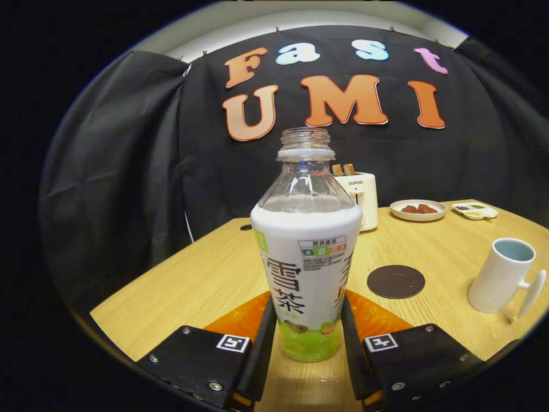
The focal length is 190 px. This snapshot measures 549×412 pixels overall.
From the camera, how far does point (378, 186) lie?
26.06 inches

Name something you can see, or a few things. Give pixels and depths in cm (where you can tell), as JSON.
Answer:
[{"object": "round dark coaster", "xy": [396, 281], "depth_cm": 19.9}, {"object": "white cup", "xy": [502, 277]}, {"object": "small divided dish", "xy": [475, 210]}, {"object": "wooden table", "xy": [196, 285], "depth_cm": 29.1}, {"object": "white toaster", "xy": [362, 201], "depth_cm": 39.6}]

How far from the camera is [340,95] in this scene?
0.625m

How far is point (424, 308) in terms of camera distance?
0.133 metres

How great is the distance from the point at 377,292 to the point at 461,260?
17.4 centimetres

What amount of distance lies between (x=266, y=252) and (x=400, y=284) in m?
0.220

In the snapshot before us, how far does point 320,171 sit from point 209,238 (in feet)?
1.809

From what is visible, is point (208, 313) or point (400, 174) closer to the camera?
point (208, 313)

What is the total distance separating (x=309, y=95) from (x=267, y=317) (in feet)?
2.816

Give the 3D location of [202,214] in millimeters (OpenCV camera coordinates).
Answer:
(-368, 44, 900)

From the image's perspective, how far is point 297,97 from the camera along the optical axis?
0.688 meters

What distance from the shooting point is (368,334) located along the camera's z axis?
6.7 centimetres

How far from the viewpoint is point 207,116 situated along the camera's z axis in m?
0.841

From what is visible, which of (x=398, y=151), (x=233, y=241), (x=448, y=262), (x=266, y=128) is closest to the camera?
(x=448, y=262)

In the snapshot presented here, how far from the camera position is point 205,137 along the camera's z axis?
872 mm

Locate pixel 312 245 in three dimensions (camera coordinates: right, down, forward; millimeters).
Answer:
(16, 19, 77)

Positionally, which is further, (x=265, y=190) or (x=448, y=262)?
(x=265, y=190)

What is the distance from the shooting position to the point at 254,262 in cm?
36.4
